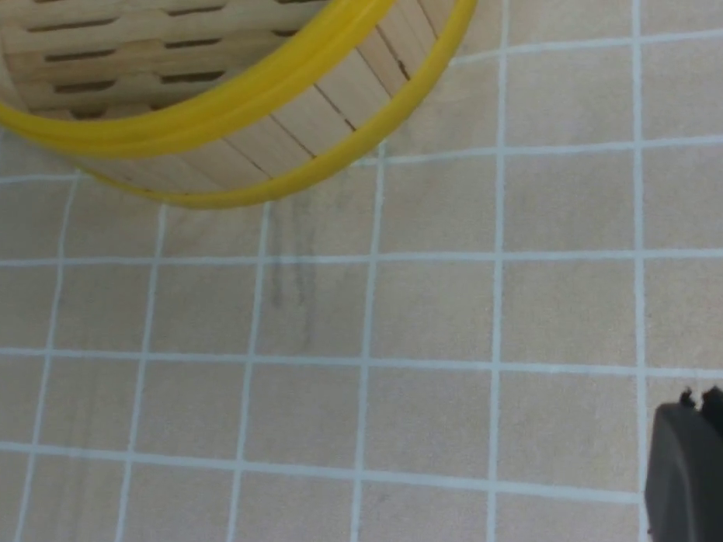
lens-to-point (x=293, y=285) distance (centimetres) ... 29.3
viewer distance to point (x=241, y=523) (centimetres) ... 27.5
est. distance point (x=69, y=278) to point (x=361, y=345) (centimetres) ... 14.8
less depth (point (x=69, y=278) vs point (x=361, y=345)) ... point (x=361, y=345)
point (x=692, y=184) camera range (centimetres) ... 24.5
